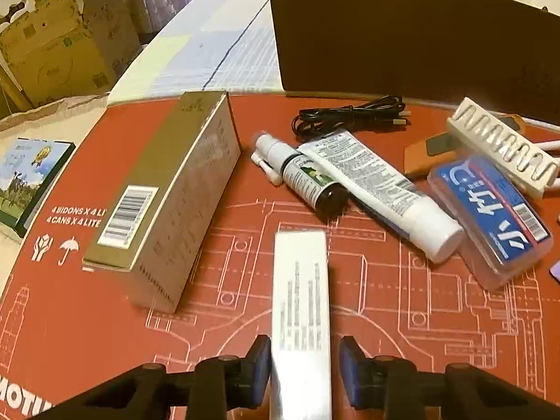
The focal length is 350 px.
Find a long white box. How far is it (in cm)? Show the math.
Position in the image: (300, 317)
Edges: (271, 333), (330, 333)
Size in the image = 330 - 271 = 59 px
Actual size: about 2.6 cm
Distance from the camera = focal length * actual size / size in the image = 350 * 2.6 / 59 = 15.4 cm
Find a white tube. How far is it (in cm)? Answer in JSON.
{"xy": [388, 196], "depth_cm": 20.8}
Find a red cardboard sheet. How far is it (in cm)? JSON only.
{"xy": [407, 336], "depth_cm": 18.7}
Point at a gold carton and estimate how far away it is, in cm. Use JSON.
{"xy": [166, 196], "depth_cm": 17.0}
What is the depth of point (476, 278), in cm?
20.0
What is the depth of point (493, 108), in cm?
27.2
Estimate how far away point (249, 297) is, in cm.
20.4
